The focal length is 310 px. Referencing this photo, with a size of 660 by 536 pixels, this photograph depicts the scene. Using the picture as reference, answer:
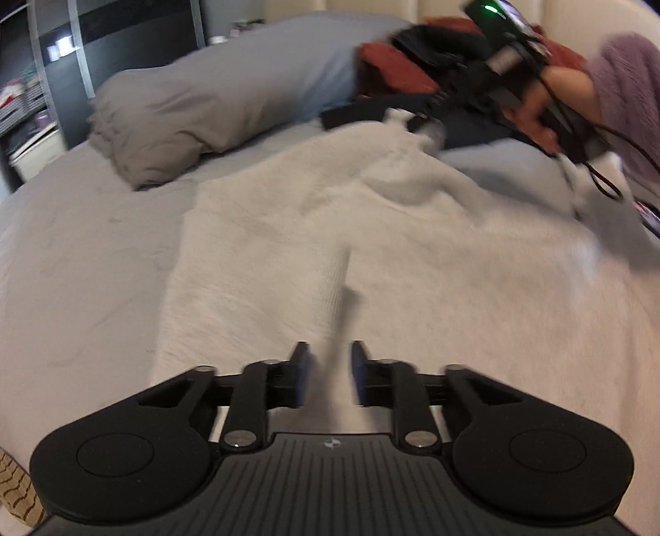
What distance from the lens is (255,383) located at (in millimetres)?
86

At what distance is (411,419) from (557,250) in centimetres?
27.4

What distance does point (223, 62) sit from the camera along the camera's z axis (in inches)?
19.47

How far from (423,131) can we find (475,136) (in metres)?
0.256

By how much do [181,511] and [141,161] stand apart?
1.710 feet

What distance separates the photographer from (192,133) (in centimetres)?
44.0

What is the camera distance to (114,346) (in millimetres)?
218

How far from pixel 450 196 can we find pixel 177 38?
2.404 meters

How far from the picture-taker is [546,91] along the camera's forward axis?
19.1 centimetres

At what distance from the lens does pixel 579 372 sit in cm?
16.5

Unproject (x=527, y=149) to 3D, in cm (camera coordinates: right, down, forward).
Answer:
(36.5, -23.5, 45.5)

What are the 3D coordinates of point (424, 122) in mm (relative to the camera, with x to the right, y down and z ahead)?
(93, -154, 273)

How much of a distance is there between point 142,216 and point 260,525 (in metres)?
0.431

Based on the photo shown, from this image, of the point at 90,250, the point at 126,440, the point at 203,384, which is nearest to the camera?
the point at 126,440

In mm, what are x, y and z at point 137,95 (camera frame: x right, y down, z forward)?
(-462, -430, 534)

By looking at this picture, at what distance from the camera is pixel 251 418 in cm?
6.7

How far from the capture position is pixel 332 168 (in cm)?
30.1

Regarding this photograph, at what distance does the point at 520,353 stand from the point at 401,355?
0.090 m

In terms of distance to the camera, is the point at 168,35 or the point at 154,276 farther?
the point at 168,35

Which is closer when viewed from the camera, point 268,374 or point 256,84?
point 268,374

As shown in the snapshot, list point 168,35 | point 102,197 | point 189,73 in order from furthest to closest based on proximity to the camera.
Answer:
1. point 168,35
2. point 189,73
3. point 102,197

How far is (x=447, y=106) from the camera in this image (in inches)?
9.56
